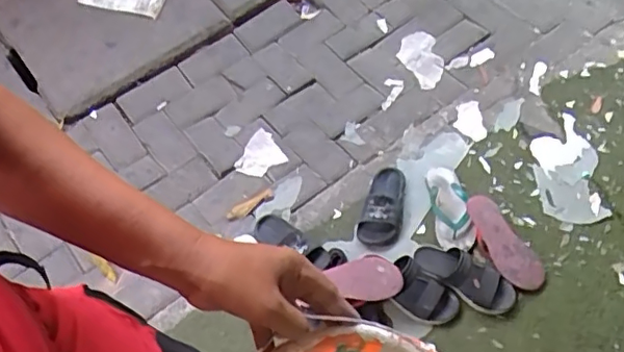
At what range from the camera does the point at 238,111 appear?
1.922 meters

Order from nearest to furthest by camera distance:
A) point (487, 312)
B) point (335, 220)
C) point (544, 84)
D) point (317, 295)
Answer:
point (317, 295) → point (487, 312) → point (335, 220) → point (544, 84)

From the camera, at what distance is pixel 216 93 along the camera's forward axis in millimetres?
2002

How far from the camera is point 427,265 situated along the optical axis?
1.420m

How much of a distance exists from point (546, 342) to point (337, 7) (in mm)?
1519

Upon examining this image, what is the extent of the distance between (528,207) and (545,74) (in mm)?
568

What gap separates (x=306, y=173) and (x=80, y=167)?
1.287 meters

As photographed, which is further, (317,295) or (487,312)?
(487,312)

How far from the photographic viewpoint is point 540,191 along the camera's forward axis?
157.1 cm

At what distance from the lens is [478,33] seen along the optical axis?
2.181 meters

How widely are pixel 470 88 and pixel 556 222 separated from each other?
55.8 centimetres

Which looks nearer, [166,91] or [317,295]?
[317,295]

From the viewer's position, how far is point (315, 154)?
1776mm

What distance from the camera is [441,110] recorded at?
1805 millimetres

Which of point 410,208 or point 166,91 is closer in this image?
point 410,208

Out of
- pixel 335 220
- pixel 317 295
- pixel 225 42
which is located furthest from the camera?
pixel 225 42

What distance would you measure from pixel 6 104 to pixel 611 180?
5.038ft

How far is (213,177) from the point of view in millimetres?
1734

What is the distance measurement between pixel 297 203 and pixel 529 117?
2.460 ft

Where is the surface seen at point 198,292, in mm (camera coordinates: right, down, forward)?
(-89, 90, 458)

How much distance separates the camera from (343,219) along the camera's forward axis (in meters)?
1.576

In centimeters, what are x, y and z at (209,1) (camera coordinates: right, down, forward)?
(-38.8, -66.0, 223.2)

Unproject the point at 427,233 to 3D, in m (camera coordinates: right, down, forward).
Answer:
(0.302, 0.150, 1.536)
